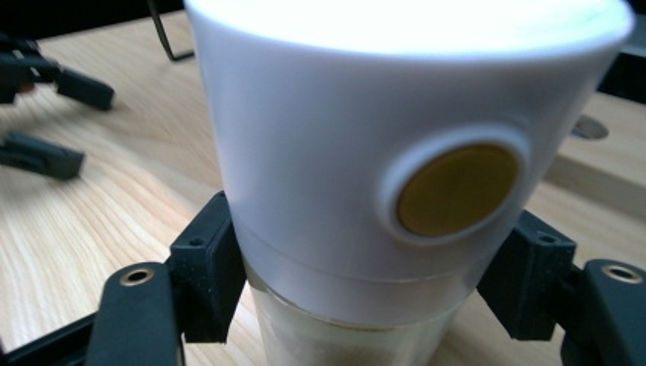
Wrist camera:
Find the distance between pixel [26, 221] and the camera.
A: 8.7 in B: 18.4 in C: 38.9 in D: 4.1 in
Answer: A
Find the distance between pixel [133, 205] and the camera.
A: 9.4 in B: 54.6 in C: 30.4 in D: 16.9 in
Answer: A
Find the distance between pixel [98, 51] and the camera.
A: 10.5 in B: 17.4 in
Answer: B
